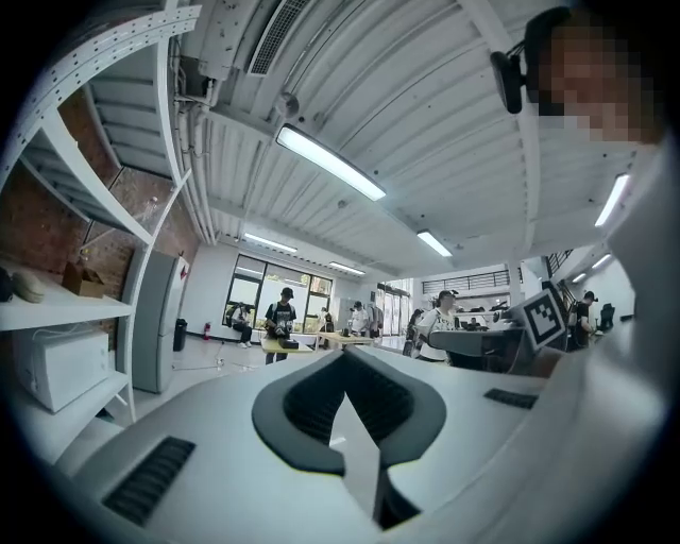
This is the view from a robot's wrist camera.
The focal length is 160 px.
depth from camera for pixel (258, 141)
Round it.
1.4 m.
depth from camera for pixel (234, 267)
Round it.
4.1 m.
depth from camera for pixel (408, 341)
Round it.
3.6 m.
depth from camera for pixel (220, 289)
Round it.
3.7 m.
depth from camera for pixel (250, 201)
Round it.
2.3 m.
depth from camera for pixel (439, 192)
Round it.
1.8 m.
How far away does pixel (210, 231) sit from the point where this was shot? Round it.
2.8 m.
